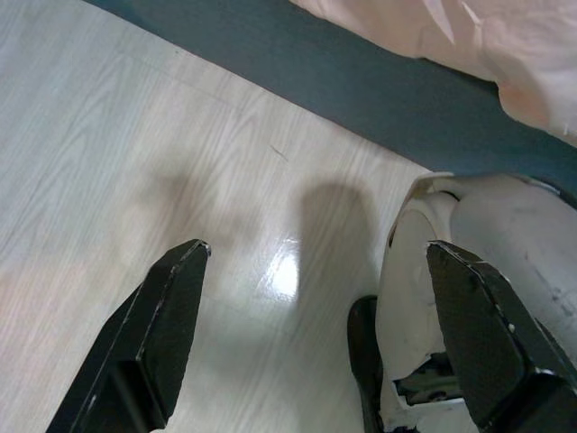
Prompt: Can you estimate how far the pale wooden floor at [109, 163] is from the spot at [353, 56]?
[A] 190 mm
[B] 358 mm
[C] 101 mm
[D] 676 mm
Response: [B] 358 mm

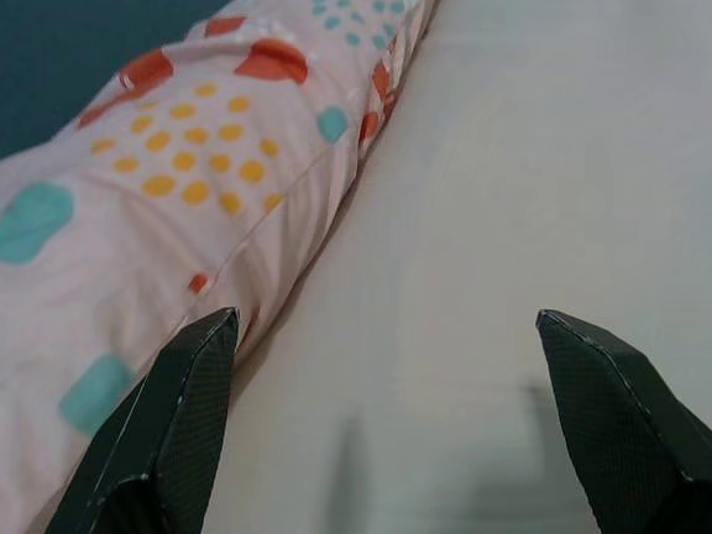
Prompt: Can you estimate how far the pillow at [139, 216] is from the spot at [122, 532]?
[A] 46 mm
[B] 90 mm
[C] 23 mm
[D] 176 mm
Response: [D] 176 mm

